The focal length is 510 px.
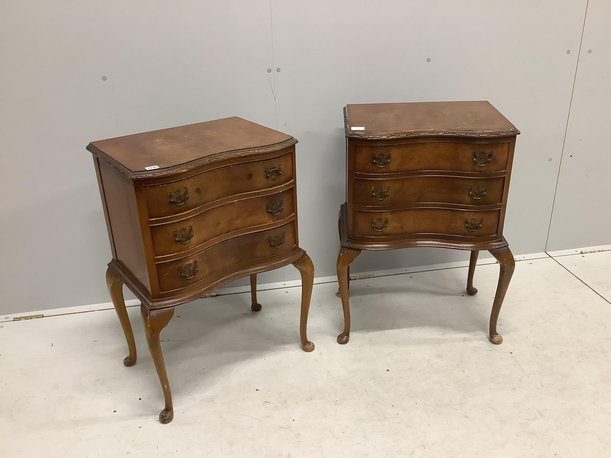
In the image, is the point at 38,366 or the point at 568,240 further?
the point at 568,240

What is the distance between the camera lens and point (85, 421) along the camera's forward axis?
2.11 metres

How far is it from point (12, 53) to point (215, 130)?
101 cm

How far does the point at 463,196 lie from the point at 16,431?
2090 mm

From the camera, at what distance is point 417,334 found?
257 centimetres

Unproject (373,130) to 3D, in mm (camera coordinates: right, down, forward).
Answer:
(280, -404, 2096)

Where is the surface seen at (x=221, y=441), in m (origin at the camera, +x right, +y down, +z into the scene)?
(-0.33, 0.83, 1.99)

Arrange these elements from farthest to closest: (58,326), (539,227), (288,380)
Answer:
(539,227)
(58,326)
(288,380)

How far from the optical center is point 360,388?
223 cm

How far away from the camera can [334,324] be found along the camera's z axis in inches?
104

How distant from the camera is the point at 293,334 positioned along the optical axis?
2.59 m

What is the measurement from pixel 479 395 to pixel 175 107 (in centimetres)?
193

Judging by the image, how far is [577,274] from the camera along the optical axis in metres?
3.04

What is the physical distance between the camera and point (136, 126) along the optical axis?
98.5 inches

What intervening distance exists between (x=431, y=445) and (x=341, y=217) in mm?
1181

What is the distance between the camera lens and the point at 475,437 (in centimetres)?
197

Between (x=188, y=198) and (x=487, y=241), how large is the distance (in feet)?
4.40

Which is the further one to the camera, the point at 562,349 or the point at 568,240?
the point at 568,240

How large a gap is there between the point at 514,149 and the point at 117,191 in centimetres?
170

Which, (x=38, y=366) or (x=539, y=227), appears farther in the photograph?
(x=539, y=227)

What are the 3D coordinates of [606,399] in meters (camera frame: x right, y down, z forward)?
(1.26, 0.71, 2.13)

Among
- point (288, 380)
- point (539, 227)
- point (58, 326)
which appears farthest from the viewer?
point (539, 227)

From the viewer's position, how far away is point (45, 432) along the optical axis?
2053 mm
